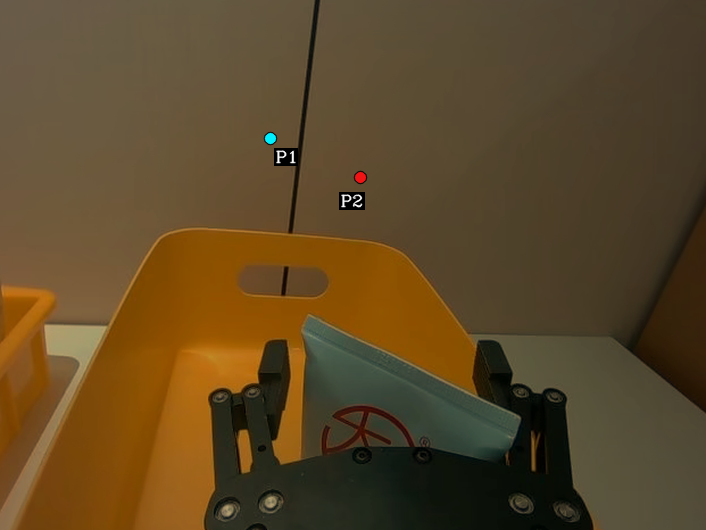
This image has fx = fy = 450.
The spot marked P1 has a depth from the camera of 37.8 centimetres.
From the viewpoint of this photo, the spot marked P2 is 40.8 centimetres away.
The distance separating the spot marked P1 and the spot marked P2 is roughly 8.8 centimetres.
